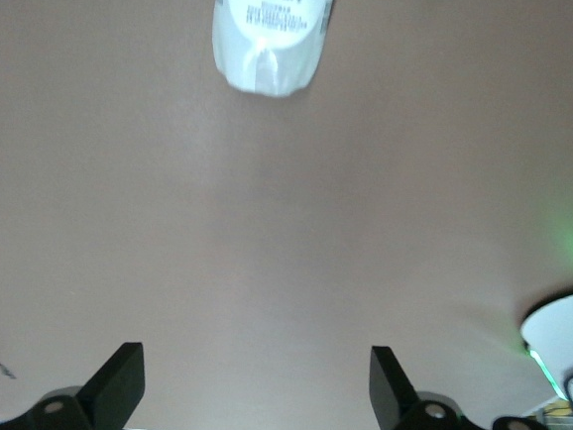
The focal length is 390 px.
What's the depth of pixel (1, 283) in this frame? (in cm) 51.1 centimetres
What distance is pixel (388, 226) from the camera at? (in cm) 43.1 centimetres
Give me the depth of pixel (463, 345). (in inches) 23.8 inches
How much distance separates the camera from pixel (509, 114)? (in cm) 33.9 centimetres
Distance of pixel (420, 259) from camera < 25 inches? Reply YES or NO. YES
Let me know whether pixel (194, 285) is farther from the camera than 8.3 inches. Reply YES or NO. YES
